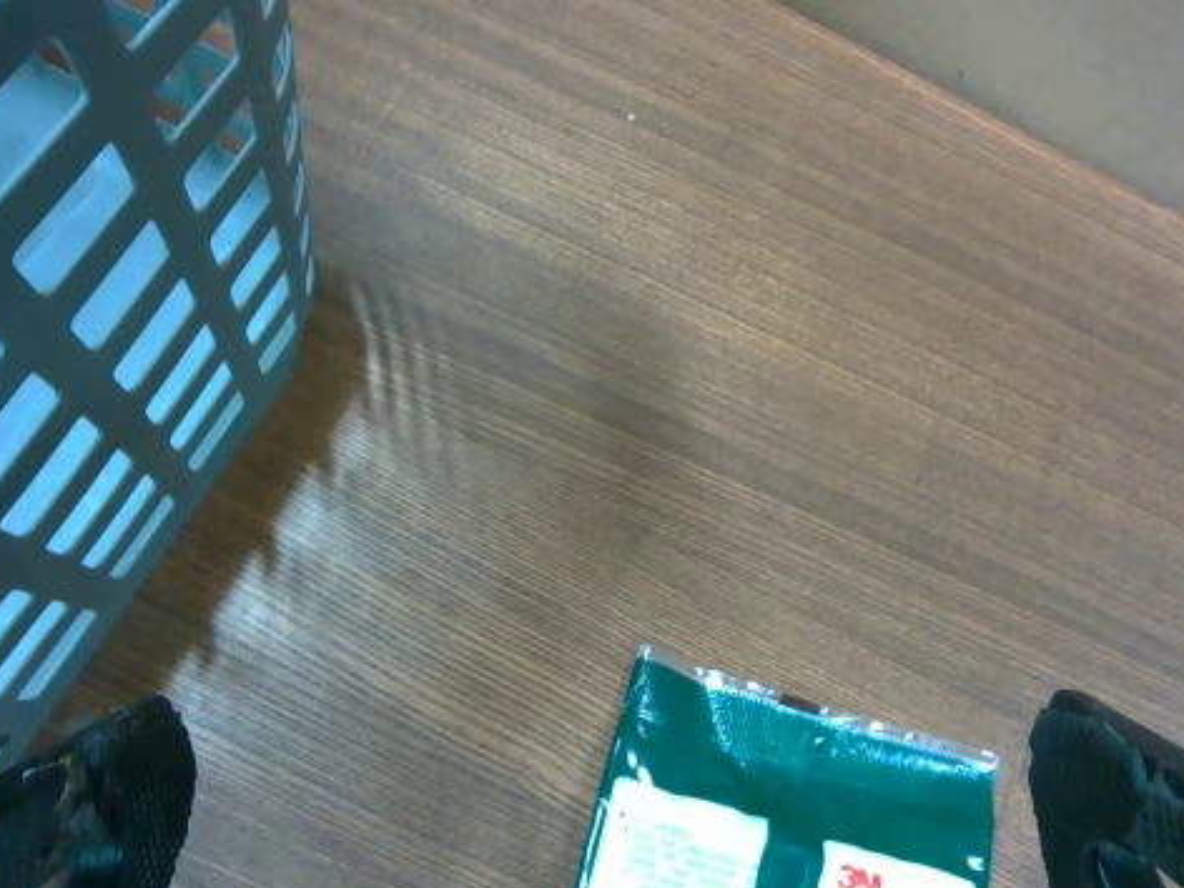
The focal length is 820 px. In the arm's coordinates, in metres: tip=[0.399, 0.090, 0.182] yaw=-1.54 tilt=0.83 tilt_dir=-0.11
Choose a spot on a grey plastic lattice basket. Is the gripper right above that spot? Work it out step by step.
Grey plastic lattice basket: at (66, 264)
Spot straight below the gripper: (526, 758)
Offset right in the image ≈ -0.094 m
Offset up in the image ≈ 0.080 m
Image right, in the arm's axes = (cos(yaw), sin(yaw)) = (cos(-1.54), sin(-1.54)) = (0.031, -1.000)
Image up, in the arm's axes = (-sin(yaw), cos(yaw)) = (1.000, 0.031)
Move = offset right * image right + offset up * image up = -0.094 * (0.031, -1.000) + 0.080 * (1.000, 0.031) = (0.077, 0.096) m
New position = tip + move = (0.399, 0.090) + (0.077, 0.096) = (0.476, 0.186) m
Distance to move = sqrt(0.077^2 + 0.096^2) = 0.123 m
Lined up (within 0.02 m)? 0.123 >= 0.02, so no
